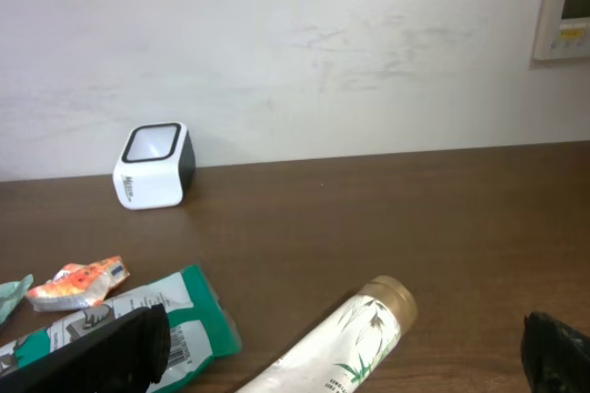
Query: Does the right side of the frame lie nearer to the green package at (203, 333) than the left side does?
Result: no
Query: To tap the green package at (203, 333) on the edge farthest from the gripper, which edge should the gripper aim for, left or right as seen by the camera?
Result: left
